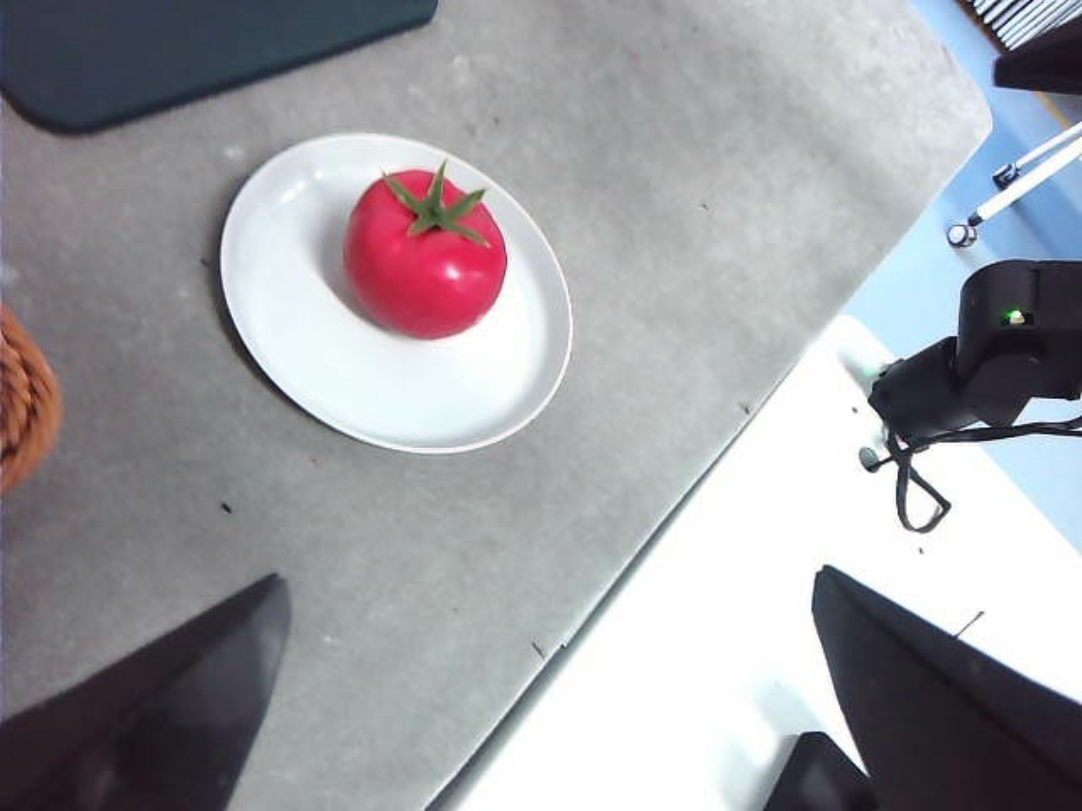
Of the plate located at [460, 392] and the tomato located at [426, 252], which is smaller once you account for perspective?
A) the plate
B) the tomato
B
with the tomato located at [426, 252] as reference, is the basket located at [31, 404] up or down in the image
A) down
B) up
A
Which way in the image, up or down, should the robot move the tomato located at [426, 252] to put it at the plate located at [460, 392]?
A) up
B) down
B
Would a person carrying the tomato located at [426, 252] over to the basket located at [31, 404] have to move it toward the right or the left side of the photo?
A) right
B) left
B
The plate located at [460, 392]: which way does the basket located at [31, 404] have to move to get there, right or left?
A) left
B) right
B
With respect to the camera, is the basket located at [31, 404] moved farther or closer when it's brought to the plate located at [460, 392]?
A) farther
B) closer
A
